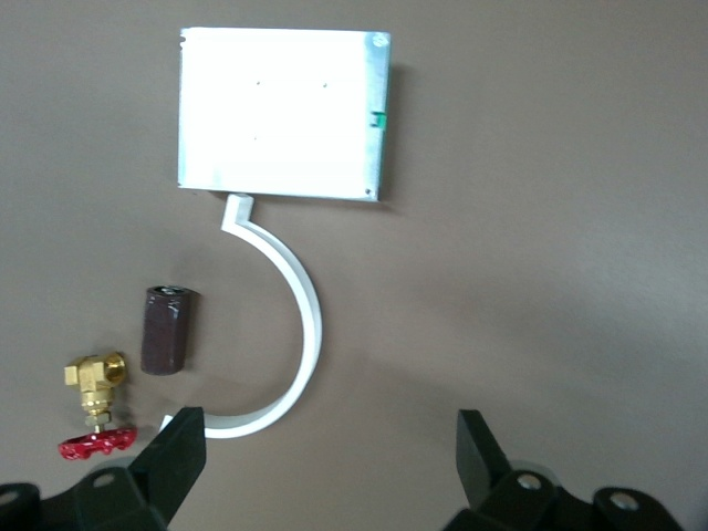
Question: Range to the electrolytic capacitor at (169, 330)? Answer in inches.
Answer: 12.2 in

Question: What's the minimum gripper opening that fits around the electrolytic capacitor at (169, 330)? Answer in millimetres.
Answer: 31 mm

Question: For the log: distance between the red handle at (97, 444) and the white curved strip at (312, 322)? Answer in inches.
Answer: 7.2 in

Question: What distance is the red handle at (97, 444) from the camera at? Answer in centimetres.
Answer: 30.9 cm

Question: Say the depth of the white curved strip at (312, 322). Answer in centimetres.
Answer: 29.4 cm

